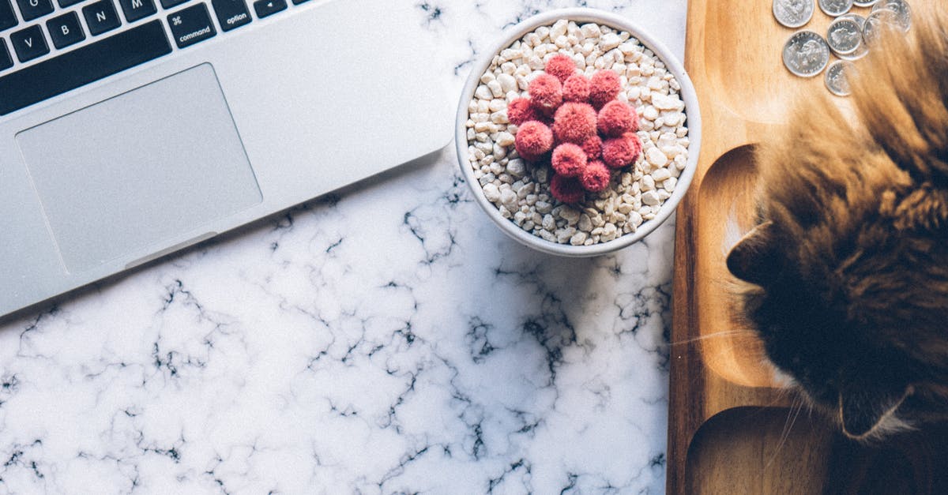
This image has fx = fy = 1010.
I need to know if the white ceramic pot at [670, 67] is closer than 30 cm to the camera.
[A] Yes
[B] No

B

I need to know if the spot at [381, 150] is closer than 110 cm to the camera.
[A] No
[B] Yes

B

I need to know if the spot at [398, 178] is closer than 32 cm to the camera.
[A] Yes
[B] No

B

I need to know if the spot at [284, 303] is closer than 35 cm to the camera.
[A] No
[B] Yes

A

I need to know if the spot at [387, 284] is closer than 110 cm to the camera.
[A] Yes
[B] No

A

